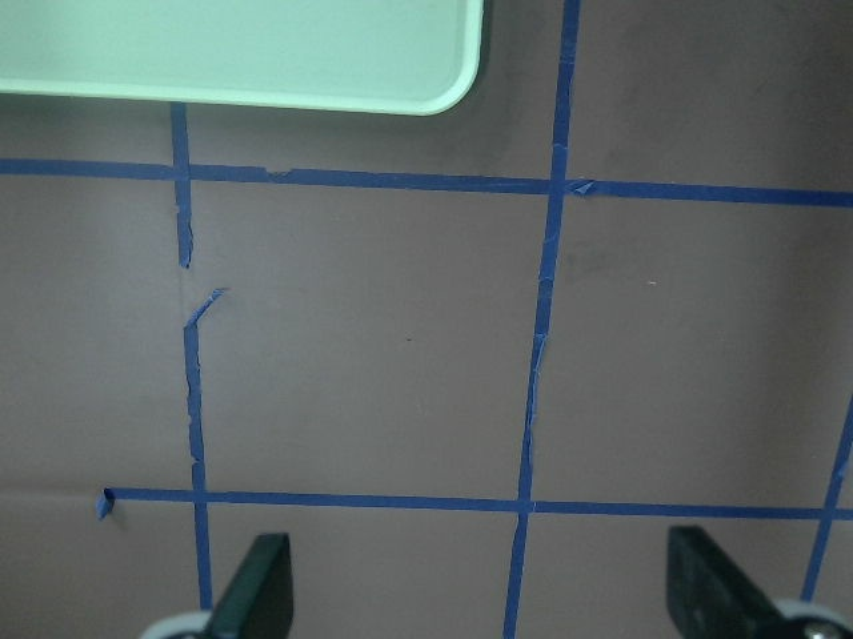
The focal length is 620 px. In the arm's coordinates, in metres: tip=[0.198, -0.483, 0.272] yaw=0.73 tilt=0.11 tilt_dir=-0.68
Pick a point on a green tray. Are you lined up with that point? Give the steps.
Green tray: pixel (380, 56)
Where the gripper would land: (442, 322)
Offset right in the picture ≈ -0.036 m
Offset up in the picture ≈ 0.172 m
Picture right, in the arm's axes = (cos(yaw), sin(yaw)) = (cos(0.73), sin(0.73)) = (0.745, 0.667)
Picture up, in the arm's axes = (-sin(yaw), cos(yaw)) = (-0.667, 0.745)
Move = offset right × picture right + offset up × picture up = -0.036 × (0.745, 0.667) + 0.172 × (-0.667, 0.745) = (-0.142, 0.104) m
Goal = tip + move = (0.198, -0.483) + (-0.142, 0.104) = (0.056, -0.379) m
Length of the move = √((-0.142)² + 0.104²) = 0.176 m
Lined up (within 0.02 m)? 0.176 ≥ 0.02, so no
